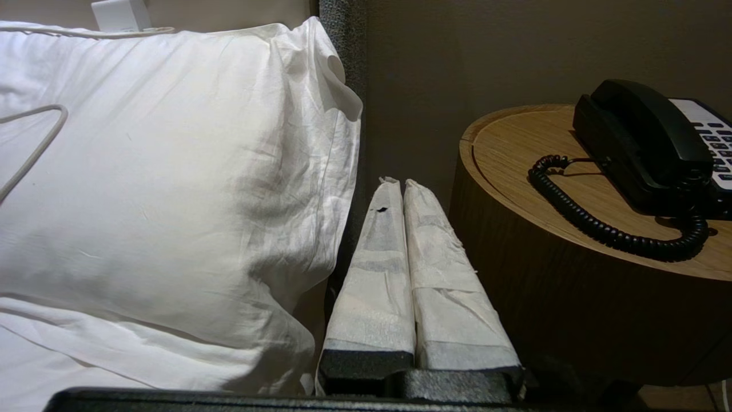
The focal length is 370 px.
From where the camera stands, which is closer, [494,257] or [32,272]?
[32,272]

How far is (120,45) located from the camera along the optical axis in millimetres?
415

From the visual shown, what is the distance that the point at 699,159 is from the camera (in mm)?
350

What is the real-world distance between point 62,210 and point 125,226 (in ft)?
0.168

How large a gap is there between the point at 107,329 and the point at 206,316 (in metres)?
0.069

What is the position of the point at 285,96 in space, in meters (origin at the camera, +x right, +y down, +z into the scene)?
(-0.085, -0.117, 0.382)

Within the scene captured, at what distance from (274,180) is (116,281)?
140 millimetres

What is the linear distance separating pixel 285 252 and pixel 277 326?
0.209 ft

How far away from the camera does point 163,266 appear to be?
25.0cm

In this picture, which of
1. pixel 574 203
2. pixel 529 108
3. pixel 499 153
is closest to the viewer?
pixel 574 203

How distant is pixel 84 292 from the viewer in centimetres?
25.2

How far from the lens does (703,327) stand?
12.88 inches

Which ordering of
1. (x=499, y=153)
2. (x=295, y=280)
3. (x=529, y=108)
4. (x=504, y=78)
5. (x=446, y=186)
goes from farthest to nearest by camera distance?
(x=446, y=186) → (x=504, y=78) → (x=529, y=108) → (x=499, y=153) → (x=295, y=280)

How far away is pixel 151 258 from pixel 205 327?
0.198ft

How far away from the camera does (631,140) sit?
421 mm

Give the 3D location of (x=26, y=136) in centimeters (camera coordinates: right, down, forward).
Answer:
(-29.5, -6.4, 31.9)

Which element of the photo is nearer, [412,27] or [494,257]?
[494,257]

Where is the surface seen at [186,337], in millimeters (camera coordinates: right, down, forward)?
(-119, 83, 244)

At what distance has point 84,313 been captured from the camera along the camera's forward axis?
0.835ft

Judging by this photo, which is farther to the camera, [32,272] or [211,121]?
[211,121]

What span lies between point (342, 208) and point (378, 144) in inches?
16.80

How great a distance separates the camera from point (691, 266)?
31.5cm

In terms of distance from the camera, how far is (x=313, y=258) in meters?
0.344
